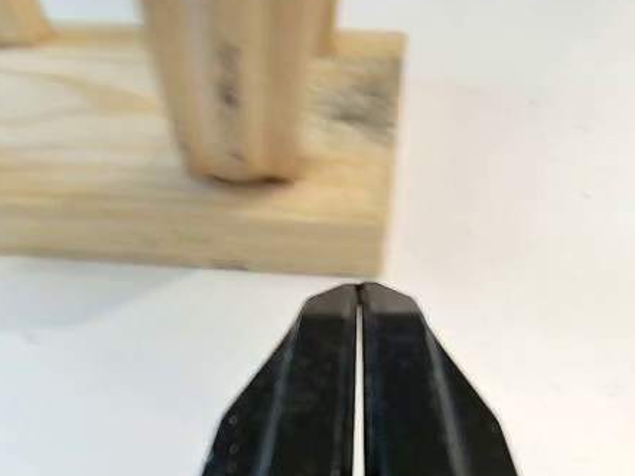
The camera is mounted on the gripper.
When pixel (276,227) and pixel (446,359) are compared by distance to the camera, the closer is pixel (446,359).
Along the camera's viewing axis, pixel (393,354) is 6.8 centimeters out.
Pixel (120,302) sits 14.3 centimeters from the camera.
The camera depth at pixel (196,245) is 15.0 centimeters.
Pixel (277,219) appears at a camera distance of 13.9 centimeters.
